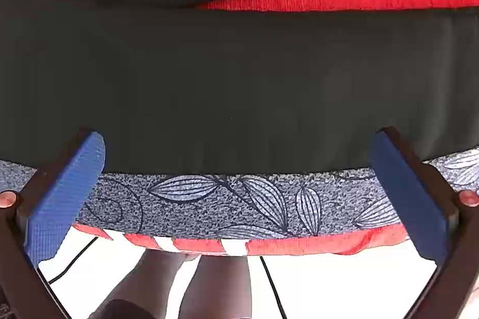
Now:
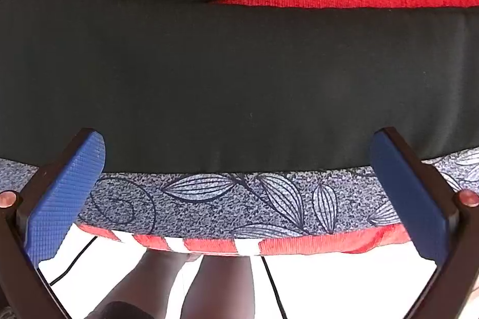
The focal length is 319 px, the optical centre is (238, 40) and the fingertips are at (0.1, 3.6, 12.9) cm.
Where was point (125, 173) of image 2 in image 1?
[112, 174]
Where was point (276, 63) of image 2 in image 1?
[257, 68]
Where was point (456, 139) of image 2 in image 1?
[443, 143]
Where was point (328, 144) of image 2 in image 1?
[312, 147]
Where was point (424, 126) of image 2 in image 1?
[410, 130]
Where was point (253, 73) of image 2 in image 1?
[235, 77]
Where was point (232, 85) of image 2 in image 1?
[214, 90]
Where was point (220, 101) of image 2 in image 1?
[202, 105]
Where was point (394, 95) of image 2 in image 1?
[377, 99]
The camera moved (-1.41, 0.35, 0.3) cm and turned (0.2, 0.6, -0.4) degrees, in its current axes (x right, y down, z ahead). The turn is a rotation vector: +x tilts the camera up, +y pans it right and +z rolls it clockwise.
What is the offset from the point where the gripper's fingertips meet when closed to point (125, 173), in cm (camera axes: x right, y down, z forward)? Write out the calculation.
In image 1: (112, 174)
Lens distortion: too large to triangulate
Estimated depth ≈ 20.3 cm
Right of the camera ≈ -8.1 cm
Down from the camera ≈ 9.5 cm
From the fingertips = (right, down, depth) - fingertips = (-8.1, 9.5, 20.3) - (0.1, 3.6, 12.9) = (-8.2, 5.9, 7.4) cm
If I closed now, would that point be between the fingertips? no
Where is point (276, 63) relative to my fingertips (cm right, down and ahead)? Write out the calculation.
In image 1: (257, 68)
Lens distortion: small
Without the rotation = (257, 68) rotated by (-0.2, -0.6, 0.4) degrees = (253, 69)
Shift in x = 253 - 276 = -23 px
Pixels from centre = 253 - 238 = 15 px
Depth = (focal length * move right - pixels from centre * move ahead) / shift = (319 * (-1.41) - 15 * 0.3) / (-23) = (-449.79 - 4.5) / (-23) = -454.29 / (-23) = 19.8 cm
Right of the camera = (x - centre x) * depth / focal length = (276 - 238) * 19.8 / 319 = 2.4 cm
Down from the camera = (y - centre y) * depth / focal length = (63 - 40) * 19.8 / 319 = 1.4 cm
From the fingertips = (right, down, depth) - fingertips = (2.4, 1.4, 19.8) - (0.1, 3.6, 12.9) = (2.3, -2.2, 6.9) cm
If I closed now, would that point be between the fingertips? no
